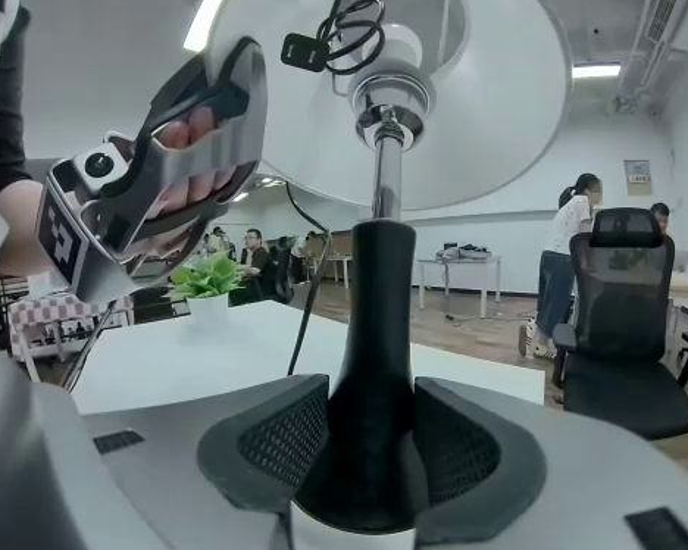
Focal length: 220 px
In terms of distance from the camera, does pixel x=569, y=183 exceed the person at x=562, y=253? Yes.
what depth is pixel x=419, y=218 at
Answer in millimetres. I'd estimate 4306 millimetres.
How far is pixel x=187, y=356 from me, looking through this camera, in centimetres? Somewhere near 42.2 centimetres.
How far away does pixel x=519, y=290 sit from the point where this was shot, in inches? It's about 123.5 inches away.
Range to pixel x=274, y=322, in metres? Close to 0.637 metres.
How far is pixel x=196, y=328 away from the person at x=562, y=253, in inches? approx 86.5 inches
